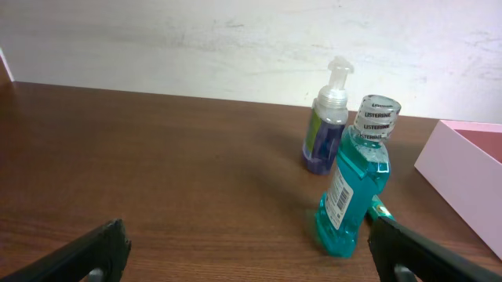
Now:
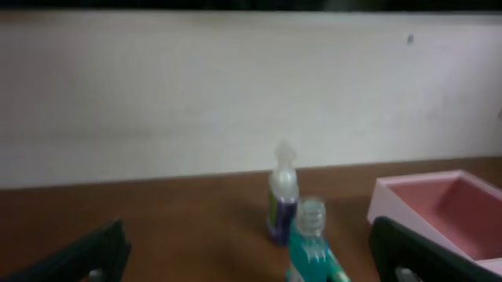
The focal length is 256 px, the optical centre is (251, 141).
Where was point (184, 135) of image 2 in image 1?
[221, 52]
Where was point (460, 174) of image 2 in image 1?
out of view
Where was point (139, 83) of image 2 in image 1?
out of view
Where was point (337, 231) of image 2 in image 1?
hidden
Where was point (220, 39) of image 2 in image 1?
out of view
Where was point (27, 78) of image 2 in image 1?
out of view
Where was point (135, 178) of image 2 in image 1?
[164, 94]
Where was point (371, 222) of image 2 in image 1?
[419, 168]
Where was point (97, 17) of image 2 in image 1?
out of view
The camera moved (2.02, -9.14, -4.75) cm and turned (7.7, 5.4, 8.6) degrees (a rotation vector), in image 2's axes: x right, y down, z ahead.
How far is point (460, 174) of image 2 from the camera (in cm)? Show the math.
Same point in image 1: out of view, so can't triangulate
Depth ~ 49.5 cm
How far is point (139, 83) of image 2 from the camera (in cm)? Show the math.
Same point in image 1: out of view, so can't triangulate
Depth ~ 56.1 cm
